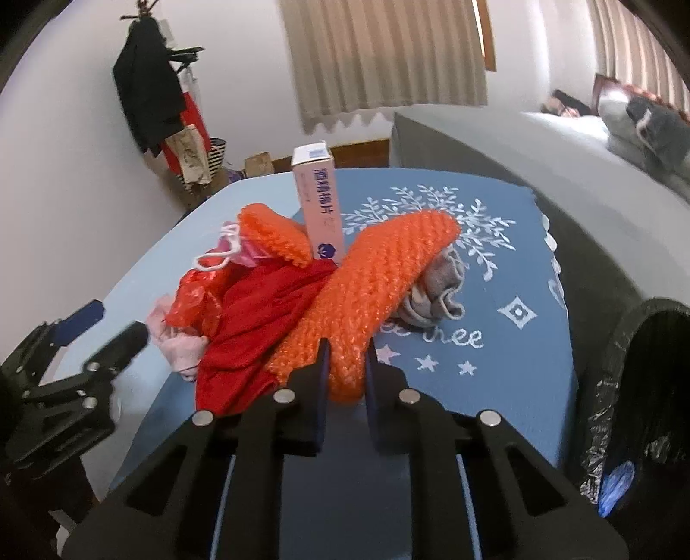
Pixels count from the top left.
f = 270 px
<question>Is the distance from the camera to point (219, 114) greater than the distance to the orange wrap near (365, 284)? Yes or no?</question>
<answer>Yes.</answer>
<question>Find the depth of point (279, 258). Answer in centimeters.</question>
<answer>18.7</answer>
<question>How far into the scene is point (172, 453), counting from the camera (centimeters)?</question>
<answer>4.9</answer>
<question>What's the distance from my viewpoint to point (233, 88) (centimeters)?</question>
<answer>146.8</answer>
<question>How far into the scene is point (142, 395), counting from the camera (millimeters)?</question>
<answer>167</answer>
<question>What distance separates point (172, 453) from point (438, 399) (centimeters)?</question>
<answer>14.2</answer>
